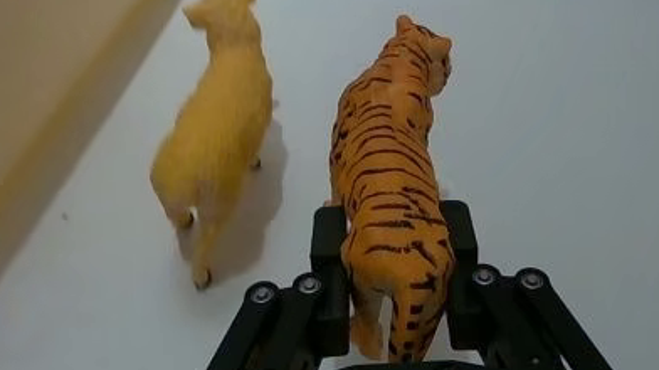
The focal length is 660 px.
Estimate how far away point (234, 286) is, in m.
0.217
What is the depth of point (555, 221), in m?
0.250
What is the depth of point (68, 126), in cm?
26.2
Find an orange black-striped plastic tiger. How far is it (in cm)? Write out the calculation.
Location: (394, 126)
Edge pixels: (332, 190), (438, 188)
Size in pixels = √((438 - 332)² + (190 - 188)²) = 106 px
True size ≈ 2.6 cm
Distance = focal length × true size / size in pixels = 660 × 2.6 / 106 = 16.2 cm
